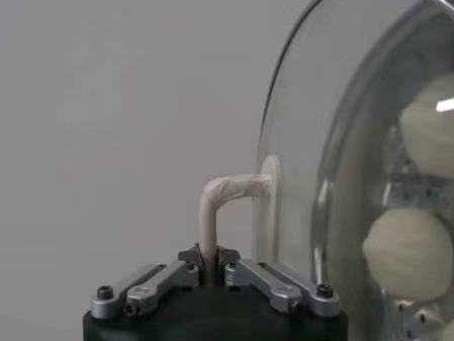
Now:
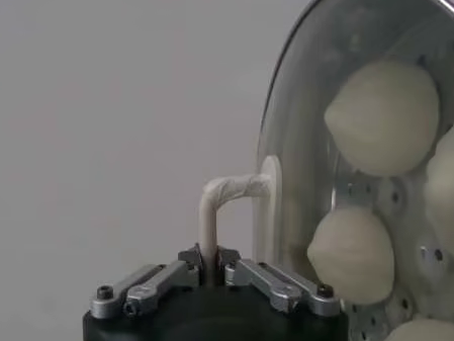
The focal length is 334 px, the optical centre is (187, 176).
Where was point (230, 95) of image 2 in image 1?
[283, 101]
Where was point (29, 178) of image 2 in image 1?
[86, 158]
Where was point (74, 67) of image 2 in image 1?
[140, 59]
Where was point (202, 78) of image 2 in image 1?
[258, 82]
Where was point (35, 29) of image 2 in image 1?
[109, 21]
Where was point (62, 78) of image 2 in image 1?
[127, 68]
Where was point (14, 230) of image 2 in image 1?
[67, 205]
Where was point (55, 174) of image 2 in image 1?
[110, 157]
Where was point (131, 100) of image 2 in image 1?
[190, 96]
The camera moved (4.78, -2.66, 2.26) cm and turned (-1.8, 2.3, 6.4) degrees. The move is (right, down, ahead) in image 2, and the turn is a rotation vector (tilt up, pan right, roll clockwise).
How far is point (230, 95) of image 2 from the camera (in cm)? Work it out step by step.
In image 1: (283, 101)
Lens distortion: small
With the camera's turn undone = (283, 101) rotated by (1.8, -2.3, -6.4) degrees = (260, 81)
Disparity in x = 260 - 230 = 30 px
Pixels from centre = 260 - 187 = 73 px
Depth = (focal length · move right - pixels from centre · move ahead) / disparity = (334 · 4.78 - 73 · 2.26) / 30 = (1596.52 - 164.98) / 30 = 1431.54 / 30 = 47.7 cm
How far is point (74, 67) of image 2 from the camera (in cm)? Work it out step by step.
In image 1: (140, 59)
Lens distortion: small
With the camera's turn undone = (140, 59) rotated by (1.8, -2.3, -6.4) degrees = (112, 53)
Disparity in x = 112 - 74 = 38 px
Pixels from centre = 112 - 187 = -75 px
Depth = (focal length · move right - pixels from centre · move ahead) / disparity = (334 · 4.78 - (-75) · 2.26) / 38 = (1596.52 - (-169.5)) / 38 = 1766.02 / 38 = 46.5 cm
